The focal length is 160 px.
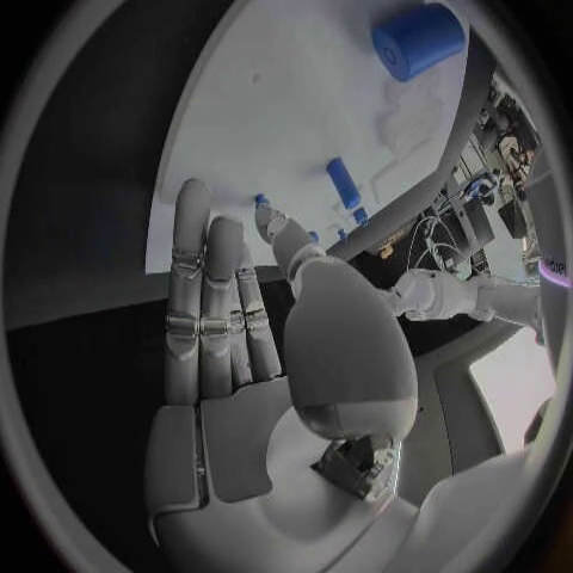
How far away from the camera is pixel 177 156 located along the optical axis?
0.07 m

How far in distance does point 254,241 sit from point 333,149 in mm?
138

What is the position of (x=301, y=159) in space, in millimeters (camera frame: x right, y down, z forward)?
(18, -89, 124)

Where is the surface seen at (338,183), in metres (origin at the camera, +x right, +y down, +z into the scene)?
(0.049, -0.070, 0.121)

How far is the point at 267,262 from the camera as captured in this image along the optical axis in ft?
1.00

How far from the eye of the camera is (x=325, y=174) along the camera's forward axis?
153 mm

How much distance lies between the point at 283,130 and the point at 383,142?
12.6 centimetres

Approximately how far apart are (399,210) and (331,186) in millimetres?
371

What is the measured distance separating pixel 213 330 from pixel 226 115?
0.328 ft

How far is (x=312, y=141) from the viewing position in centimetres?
11.1

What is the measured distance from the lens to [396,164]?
16.4cm

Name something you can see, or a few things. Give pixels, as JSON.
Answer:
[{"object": "cylinder", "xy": [416, 41]}]

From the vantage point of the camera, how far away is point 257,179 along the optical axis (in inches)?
4.90

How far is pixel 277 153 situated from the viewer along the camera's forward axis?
4.28 inches

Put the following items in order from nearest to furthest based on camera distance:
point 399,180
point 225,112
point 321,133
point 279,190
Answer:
point 225,112
point 321,133
point 279,190
point 399,180

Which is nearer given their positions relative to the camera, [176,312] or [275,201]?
[176,312]

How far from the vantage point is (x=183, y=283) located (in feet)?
0.24

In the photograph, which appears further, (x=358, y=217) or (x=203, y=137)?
(x=358, y=217)
